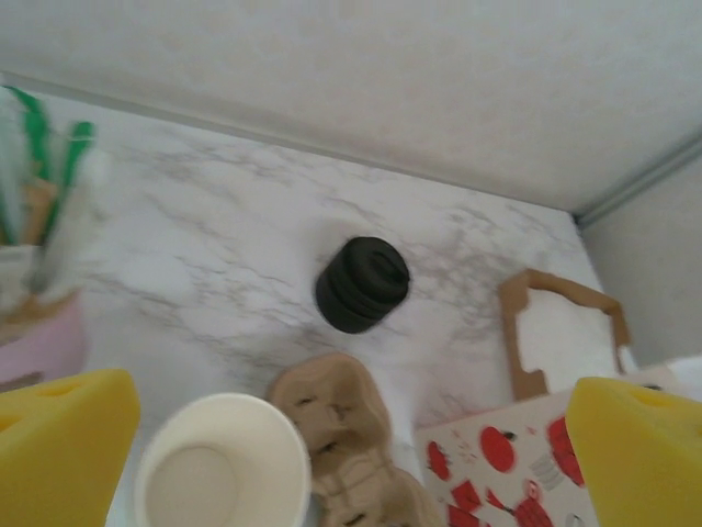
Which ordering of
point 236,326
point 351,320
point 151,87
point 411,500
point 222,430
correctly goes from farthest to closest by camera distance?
point 151,87 > point 351,320 > point 236,326 > point 411,500 > point 222,430

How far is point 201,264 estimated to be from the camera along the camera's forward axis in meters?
0.44

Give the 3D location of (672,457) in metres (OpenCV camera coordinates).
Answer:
(0.049, 0.030, 0.065)

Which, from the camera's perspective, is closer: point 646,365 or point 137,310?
point 137,310

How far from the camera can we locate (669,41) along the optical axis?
52.9 centimetres

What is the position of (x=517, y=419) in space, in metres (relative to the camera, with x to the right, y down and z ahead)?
(0.136, 0.129, 0.347)

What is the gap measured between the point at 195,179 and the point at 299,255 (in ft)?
0.48

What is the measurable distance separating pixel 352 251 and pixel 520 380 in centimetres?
28.4

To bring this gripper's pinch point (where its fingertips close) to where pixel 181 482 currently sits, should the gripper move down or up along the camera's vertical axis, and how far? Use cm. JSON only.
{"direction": "down", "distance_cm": 12.5}

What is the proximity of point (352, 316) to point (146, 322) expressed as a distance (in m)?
0.20

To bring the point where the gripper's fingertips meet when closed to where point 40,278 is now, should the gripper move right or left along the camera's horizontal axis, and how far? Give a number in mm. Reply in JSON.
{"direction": "left", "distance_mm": 156}

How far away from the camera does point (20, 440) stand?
6.3cm

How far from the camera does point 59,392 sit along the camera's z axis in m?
0.08

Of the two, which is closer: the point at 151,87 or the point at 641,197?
the point at 151,87

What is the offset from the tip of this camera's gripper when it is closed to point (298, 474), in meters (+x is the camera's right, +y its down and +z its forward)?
(-0.029, 0.089, 0.144)

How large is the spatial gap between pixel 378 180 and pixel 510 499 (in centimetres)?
43.0

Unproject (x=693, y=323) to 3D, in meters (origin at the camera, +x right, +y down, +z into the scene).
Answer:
(0.563, 0.101, 0.695)

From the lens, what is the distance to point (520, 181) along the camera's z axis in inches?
30.02

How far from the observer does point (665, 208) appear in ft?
2.46

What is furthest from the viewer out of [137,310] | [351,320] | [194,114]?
[194,114]

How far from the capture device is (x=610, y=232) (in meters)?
0.83

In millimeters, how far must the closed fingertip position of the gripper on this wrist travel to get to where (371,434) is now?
321

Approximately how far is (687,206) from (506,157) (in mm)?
328

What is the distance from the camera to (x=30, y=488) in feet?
0.21

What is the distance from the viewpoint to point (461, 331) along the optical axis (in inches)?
22.04

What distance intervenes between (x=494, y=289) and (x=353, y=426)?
329mm

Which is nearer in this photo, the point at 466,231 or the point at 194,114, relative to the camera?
the point at 194,114
